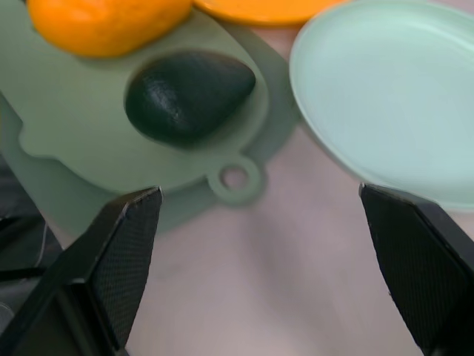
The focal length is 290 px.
**10 cm wide hole, the avocado pass or not
(1) Yes (2) No**
(1)

**What's the range from the camera to the avocado?
(1) 16.9 cm (2) 10.0 cm (3) 6.0 cm**
(1)

